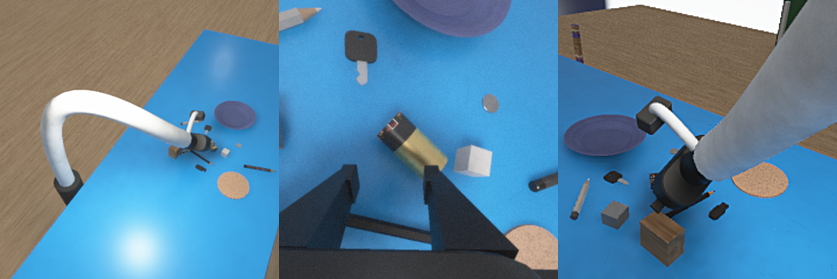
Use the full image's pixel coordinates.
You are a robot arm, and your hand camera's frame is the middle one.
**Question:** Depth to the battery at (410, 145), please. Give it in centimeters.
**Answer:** roughly 13.6 cm

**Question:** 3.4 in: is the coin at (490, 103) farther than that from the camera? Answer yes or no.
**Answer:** yes

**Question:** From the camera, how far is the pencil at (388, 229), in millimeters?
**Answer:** roughly 135 mm

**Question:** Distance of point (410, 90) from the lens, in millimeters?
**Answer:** roughly 173 mm

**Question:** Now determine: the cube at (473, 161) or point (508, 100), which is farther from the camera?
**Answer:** point (508, 100)

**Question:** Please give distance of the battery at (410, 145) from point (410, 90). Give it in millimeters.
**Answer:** roughly 59 mm

